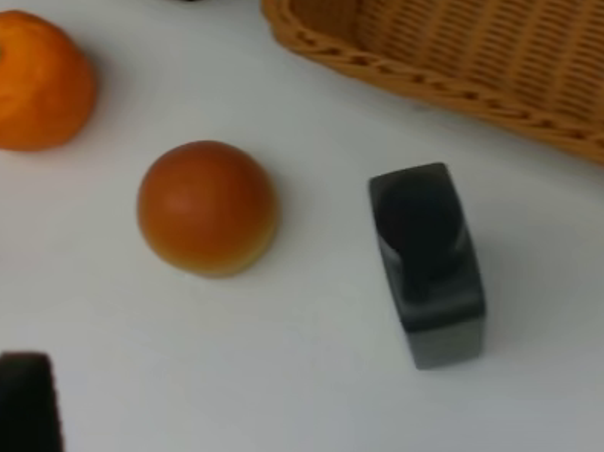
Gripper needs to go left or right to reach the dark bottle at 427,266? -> right
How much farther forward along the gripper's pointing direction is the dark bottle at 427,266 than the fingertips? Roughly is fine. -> 0.19 m
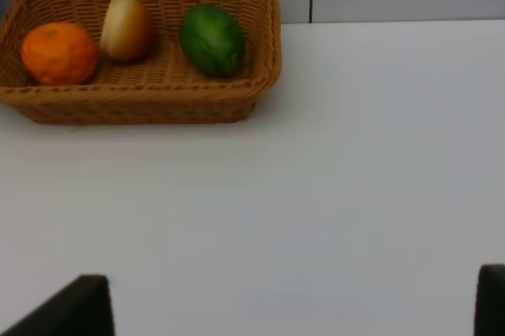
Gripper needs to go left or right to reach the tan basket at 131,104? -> left
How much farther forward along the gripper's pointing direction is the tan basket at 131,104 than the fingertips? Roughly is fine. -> 0.39 m
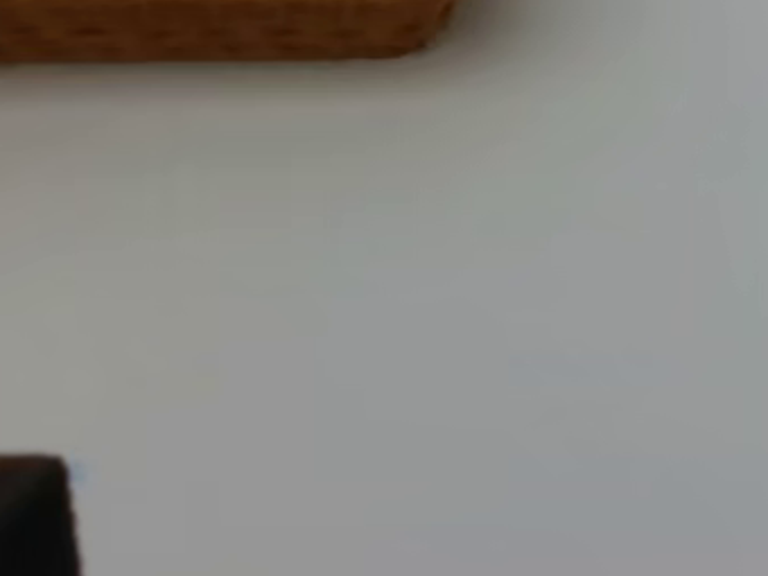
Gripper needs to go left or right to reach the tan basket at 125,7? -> left
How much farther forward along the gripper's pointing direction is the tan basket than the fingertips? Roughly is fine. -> 0.39 m
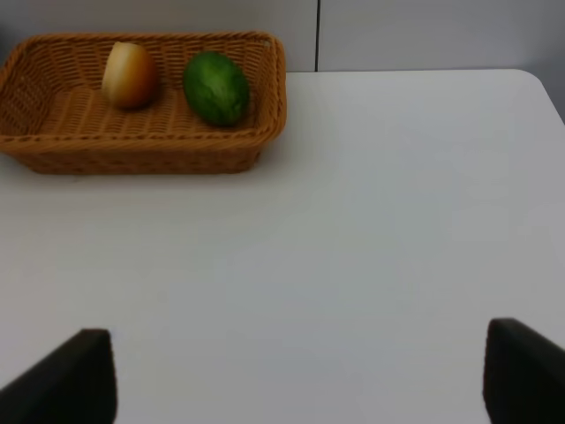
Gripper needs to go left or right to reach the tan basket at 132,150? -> left
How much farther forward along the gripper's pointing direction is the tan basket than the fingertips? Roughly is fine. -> 0.38 m
